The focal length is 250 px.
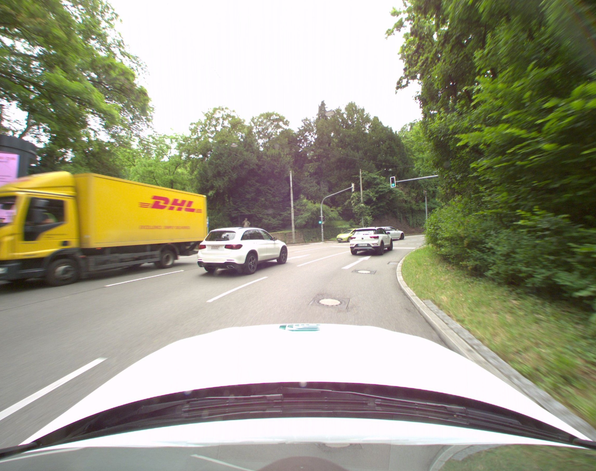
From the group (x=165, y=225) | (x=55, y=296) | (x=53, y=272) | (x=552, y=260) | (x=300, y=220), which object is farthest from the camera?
(x=300, y=220)

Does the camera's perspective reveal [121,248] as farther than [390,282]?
Yes

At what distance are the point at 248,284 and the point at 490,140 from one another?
20.1ft

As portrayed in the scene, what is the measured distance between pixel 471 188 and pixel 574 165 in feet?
14.3

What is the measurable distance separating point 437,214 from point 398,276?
275cm

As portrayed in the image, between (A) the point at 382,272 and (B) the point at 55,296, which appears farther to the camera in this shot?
(A) the point at 382,272

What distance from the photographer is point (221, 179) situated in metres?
32.5

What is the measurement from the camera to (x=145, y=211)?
30.5 feet

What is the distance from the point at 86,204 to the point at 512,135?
10.3m

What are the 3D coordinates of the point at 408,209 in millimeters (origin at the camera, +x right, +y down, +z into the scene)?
(17259, -4117, 39584)

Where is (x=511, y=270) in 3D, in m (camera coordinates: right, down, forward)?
(3.99, 0.64, 4.78)

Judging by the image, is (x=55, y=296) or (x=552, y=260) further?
(x=55, y=296)

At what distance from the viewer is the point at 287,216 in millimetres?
35995

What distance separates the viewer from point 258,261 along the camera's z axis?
31.2ft

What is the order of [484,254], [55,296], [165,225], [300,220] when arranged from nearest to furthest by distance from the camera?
1. [484,254]
2. [55,296]
3. [165,225]
4. [300,220]

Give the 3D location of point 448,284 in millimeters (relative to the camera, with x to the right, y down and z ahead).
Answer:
(3316, 1063, 5624)

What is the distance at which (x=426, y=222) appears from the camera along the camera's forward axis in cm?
875

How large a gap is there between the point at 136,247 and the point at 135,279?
8.17 feet

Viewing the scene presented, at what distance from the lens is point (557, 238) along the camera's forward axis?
3.89 m

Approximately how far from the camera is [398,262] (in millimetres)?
10586

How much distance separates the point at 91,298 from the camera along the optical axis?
5.65 m

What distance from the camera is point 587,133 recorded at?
10.1 ft

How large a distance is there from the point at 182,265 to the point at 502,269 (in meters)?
11.1
